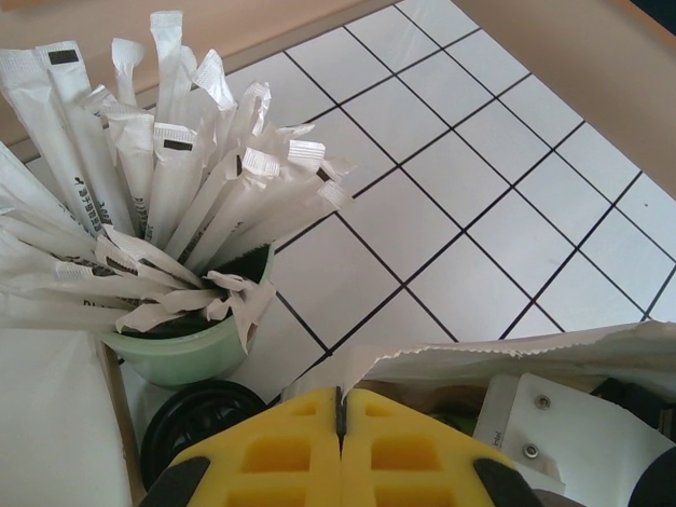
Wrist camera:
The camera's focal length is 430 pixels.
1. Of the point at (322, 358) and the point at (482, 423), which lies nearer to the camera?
Pretty sure it's the point at (482, 423).
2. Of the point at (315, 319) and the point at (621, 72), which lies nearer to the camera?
Pretty sure it's the point at (315, 319).
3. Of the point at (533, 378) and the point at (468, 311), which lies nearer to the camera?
Pretty sure it's the point at (533, 378).
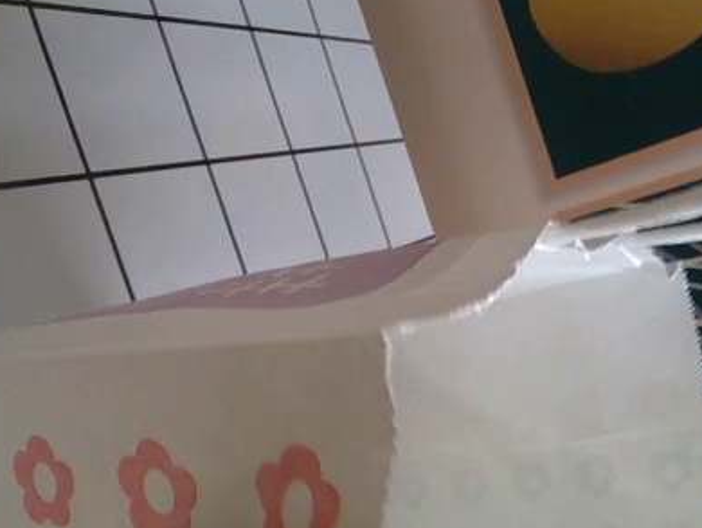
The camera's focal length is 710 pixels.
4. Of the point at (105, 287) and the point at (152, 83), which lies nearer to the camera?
Pretty sure it's the point at (105, 287).
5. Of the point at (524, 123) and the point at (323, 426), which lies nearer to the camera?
Pretty sure it's the point at (323, 426).
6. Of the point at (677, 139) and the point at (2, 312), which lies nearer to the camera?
Pretty sure it's the point at (2, 312).
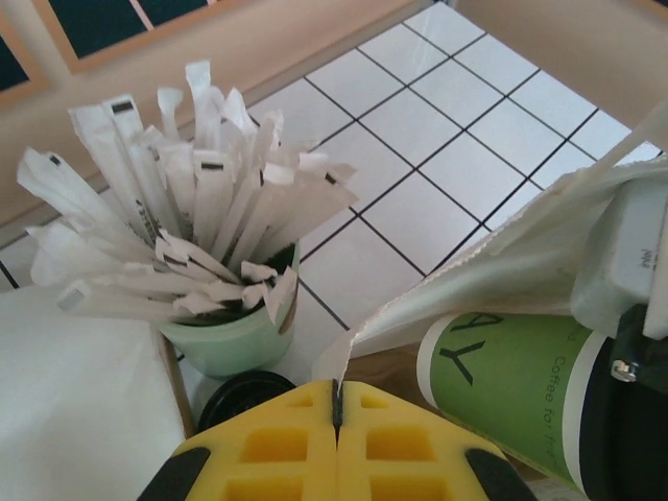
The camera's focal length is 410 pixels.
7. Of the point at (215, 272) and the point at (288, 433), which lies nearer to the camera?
Pretty sure it's the point at (288, 433).
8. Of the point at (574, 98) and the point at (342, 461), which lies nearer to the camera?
Pretty sure it's the point at (342, 461).
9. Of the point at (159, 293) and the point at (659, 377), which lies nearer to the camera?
Pretty sure it's the point at (659, 377).
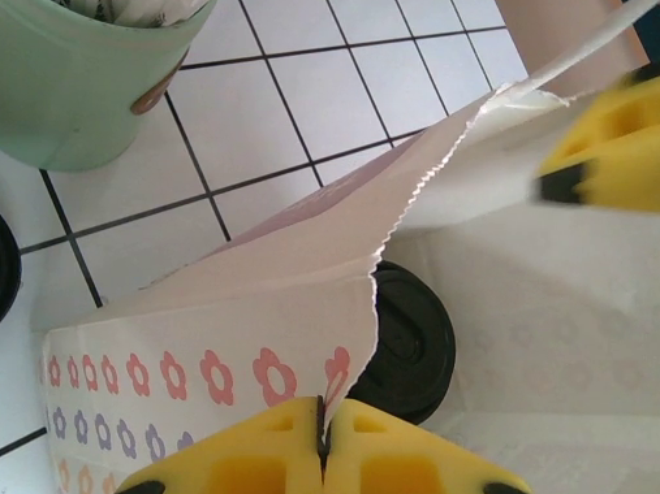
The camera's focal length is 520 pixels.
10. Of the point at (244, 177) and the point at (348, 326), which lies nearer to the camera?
Pretty sure it's the point at (348, 326).
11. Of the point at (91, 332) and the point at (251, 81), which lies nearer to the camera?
Pretty sure it's the point at (91, 332).
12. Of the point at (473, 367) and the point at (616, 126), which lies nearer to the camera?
Pretty sure it's the point at (616, 126).
